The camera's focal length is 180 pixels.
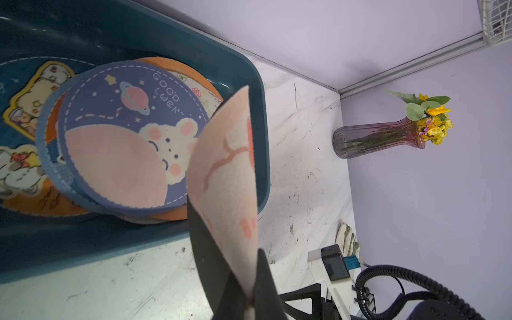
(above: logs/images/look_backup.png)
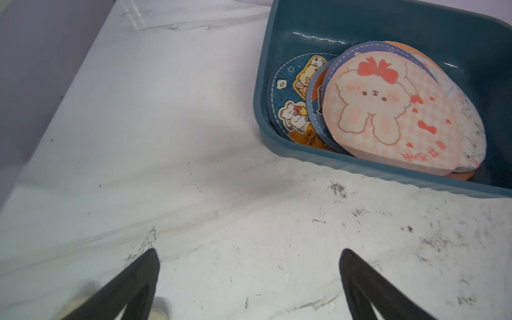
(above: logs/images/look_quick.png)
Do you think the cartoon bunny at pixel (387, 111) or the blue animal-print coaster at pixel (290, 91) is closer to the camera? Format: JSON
{"estimate": "cartoon bunny"}
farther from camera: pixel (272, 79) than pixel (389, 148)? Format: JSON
{"estimate": true}
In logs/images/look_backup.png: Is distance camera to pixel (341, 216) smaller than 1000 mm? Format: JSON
{"estimate": true}
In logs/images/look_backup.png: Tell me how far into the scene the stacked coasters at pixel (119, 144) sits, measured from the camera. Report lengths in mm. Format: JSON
{"estimate_mm": 205}
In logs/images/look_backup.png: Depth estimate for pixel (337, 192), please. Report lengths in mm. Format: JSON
{"estimate_mm": 582}
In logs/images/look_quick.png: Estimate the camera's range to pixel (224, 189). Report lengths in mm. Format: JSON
{"estimate_mm": 233}
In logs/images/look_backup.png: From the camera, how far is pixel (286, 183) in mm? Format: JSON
{"estimate_mm": 430}
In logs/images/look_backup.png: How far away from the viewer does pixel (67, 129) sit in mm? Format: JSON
{"estimate_mm": 186}
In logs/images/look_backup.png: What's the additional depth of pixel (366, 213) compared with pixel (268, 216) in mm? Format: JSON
{"estimate_mm": 253}
